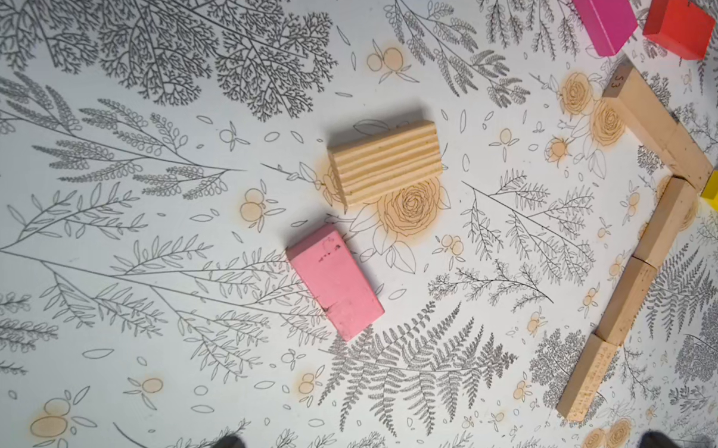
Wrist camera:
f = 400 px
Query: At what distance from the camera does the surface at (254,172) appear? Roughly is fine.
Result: 22 centimeters.
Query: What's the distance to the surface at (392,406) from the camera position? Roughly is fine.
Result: 28 centimeters.
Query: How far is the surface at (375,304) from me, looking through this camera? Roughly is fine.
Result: 24 centimeters.
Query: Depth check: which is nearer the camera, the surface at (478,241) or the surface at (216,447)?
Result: The surface at (216,447).
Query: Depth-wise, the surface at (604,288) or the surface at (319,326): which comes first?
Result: The surface at (319,326).
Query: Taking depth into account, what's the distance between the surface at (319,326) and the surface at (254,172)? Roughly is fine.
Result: 9 centimeters.
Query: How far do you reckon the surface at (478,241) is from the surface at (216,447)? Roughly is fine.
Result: 21 centimeters.
